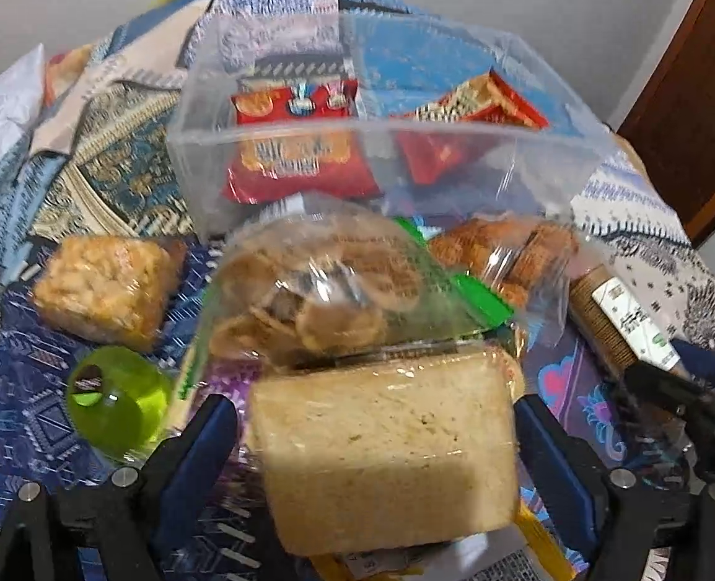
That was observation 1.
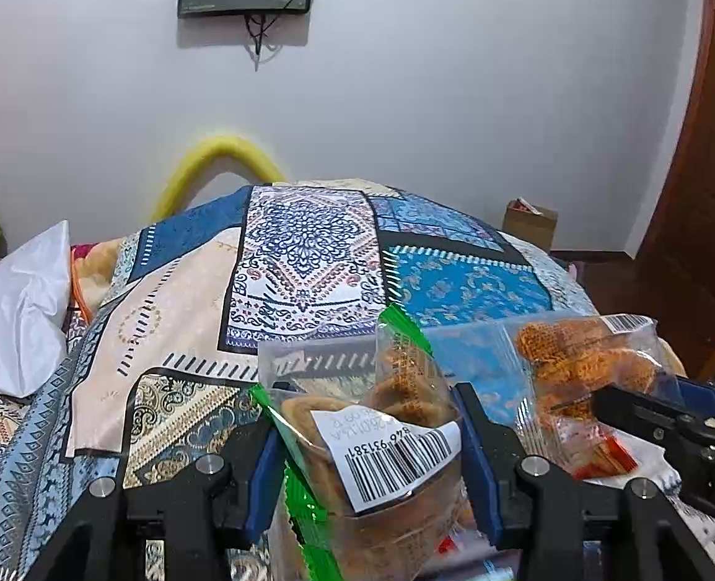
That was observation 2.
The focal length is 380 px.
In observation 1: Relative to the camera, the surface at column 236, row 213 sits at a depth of 191 mm.
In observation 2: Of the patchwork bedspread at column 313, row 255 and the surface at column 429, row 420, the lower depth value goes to the surface at column 429, row 420.
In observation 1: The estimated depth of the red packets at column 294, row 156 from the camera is 167 mm.
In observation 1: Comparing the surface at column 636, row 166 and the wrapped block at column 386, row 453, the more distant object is the surface at column 636, row 166.
